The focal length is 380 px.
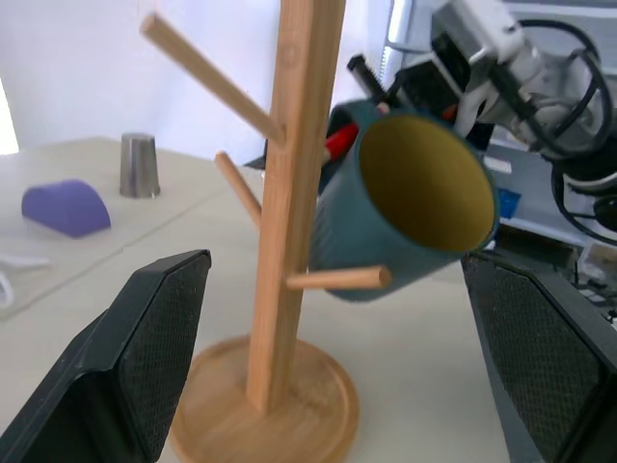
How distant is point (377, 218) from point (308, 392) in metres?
0.161

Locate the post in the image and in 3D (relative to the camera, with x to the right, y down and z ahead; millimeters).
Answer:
[289, 192], at (-10, -21, 189)

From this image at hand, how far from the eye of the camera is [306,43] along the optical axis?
0.537ft

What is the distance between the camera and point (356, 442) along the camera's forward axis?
256 millimetres

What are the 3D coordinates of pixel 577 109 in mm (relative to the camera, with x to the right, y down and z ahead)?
(209, -97, 291)

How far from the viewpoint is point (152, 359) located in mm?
67

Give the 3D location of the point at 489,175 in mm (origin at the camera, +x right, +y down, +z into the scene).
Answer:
(98, -32, 205)

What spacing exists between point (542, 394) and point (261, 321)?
17.3 cm

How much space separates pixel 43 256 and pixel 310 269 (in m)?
0.333

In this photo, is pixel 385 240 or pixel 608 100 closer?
pixel 385 240

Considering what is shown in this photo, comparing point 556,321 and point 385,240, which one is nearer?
point 556,321

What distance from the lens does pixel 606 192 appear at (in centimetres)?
32.6

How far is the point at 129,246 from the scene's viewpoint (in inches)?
17.75

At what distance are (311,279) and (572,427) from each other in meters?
0.138

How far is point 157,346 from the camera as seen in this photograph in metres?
0.069

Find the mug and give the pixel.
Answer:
(405, 208)

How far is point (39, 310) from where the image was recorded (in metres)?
0.328

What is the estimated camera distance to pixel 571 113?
29.8 cm
